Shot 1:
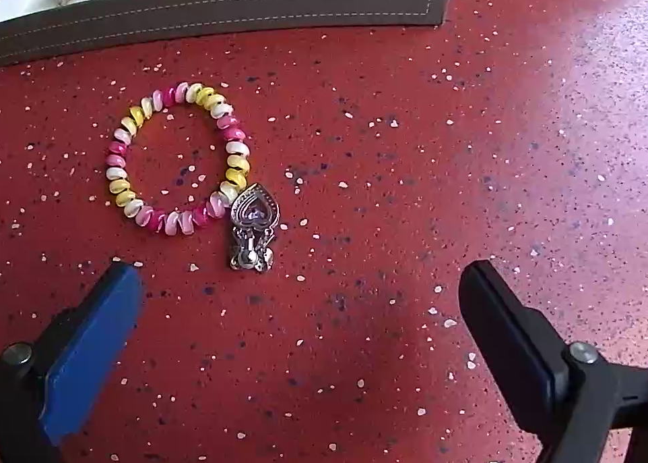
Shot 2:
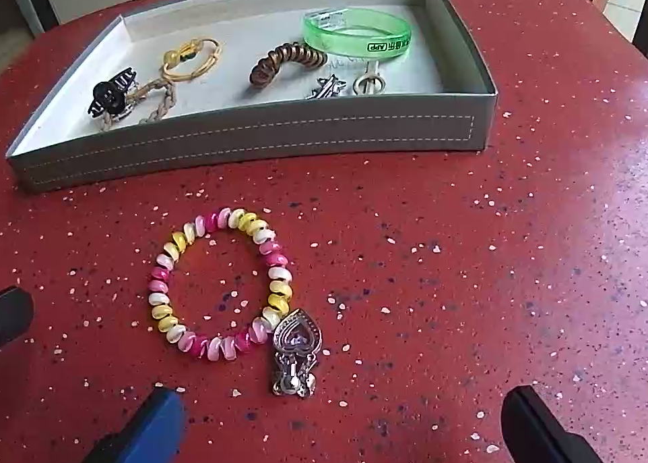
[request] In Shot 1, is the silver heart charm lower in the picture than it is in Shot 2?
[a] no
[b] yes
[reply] a
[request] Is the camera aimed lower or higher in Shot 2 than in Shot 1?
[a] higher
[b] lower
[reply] a
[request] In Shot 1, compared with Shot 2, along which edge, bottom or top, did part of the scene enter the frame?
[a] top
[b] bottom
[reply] b
